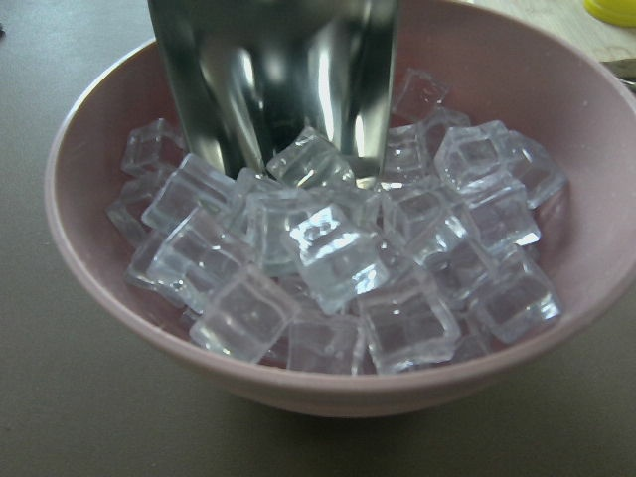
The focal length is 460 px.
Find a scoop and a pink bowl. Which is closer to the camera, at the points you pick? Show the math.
Scoop: at (261, 70), depth ~ 17.6 cm
Pink bowl: at (511, 74), depth ~ 20.9 cm
Compare the depths: 17.6 < 20.9
Closer to the camera: scoop
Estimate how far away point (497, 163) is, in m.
0.193
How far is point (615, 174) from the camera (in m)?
0.166
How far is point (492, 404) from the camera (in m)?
0.200
